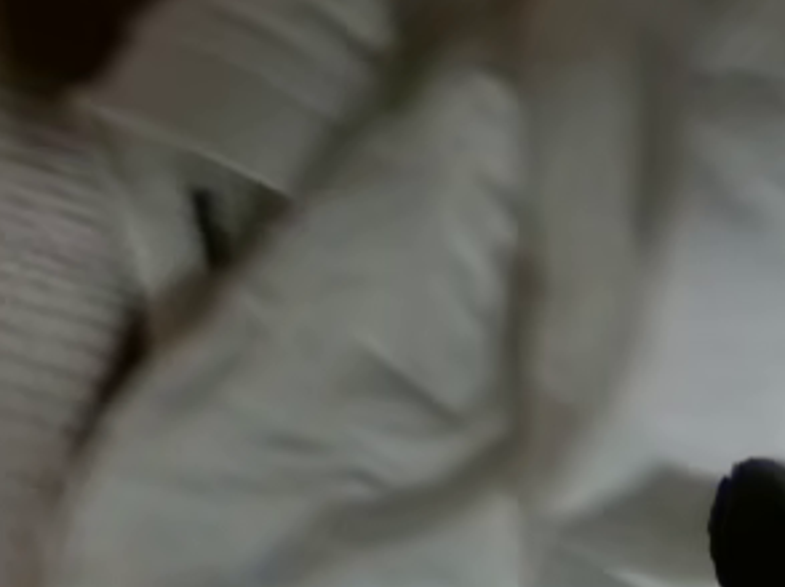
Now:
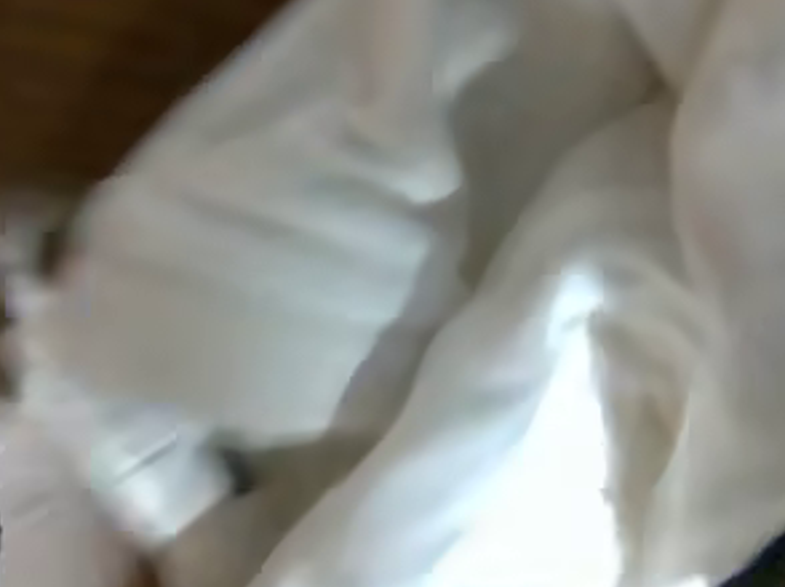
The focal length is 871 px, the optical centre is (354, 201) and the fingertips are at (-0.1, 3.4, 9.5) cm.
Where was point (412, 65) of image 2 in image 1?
out of view
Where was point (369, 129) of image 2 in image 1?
out of view
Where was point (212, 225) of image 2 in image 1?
[228, 27]
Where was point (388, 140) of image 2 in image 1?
out of view
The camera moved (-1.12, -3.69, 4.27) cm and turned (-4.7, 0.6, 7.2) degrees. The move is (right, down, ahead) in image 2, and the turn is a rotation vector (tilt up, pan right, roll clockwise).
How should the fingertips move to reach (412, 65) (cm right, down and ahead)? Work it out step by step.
Match in image 1: out of view, so can't triangulate
Depth ~ 8.1 cm
Right of the camera = (x - centre x) * depth / focal length = (412 - 354) * 8.1 / 871 = 0.5 cm
Down from the camera = (y - centre y) * depth / focal length = (65 - 201) * 8.1 / 871 = -1.3 cm
From the fingertips = (right, down, depth) - fingertips = (0.5, -1.3, 8.1) - (-0.1, 3.4, 9.5) = (0.6, -4.7, -1.4) cm
Is that point where the fingertips would close? no
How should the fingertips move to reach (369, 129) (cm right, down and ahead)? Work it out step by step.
Match in image 1: out of view, so can't triangulate
Depth ~ 8.3 cm
Right of the camera = (x - centre x) * depth / focal length = (369 - 354) * 8.3 / 871 = 0.1 cm
Down from the camera = (y - centre y) * depth / focal length = (129 - 201) * 8.3 / 871 = -0.7 cm
From the fingertips = (right, down, depth) - fingertips = (0.1, -0.7, 8.3) - (-0.1, 3.4, 9.5) = (0.2, -4.1, -1.2) cm
Is that point where the fingertips would close? no
